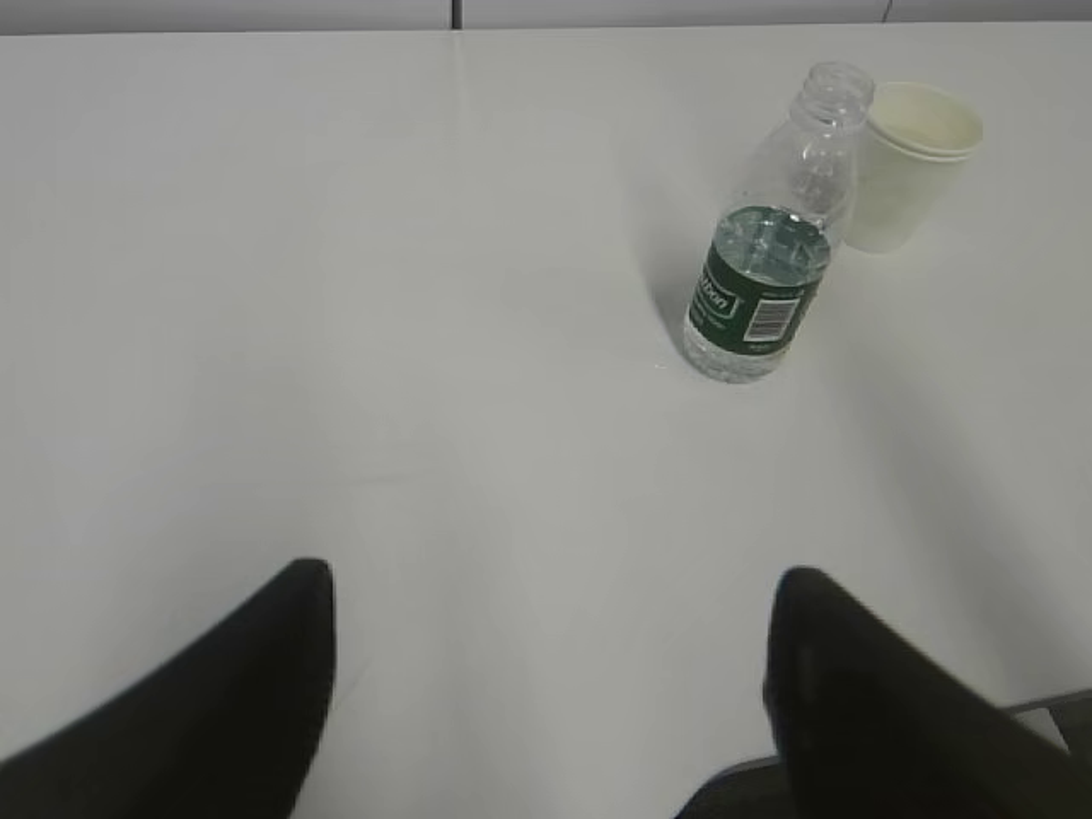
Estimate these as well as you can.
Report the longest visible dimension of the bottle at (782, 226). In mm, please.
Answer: 172 millimetres end to end.
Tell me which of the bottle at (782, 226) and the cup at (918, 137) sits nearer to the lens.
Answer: It's the bottle.
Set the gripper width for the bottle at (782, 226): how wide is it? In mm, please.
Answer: Maybe 54 millimetres.
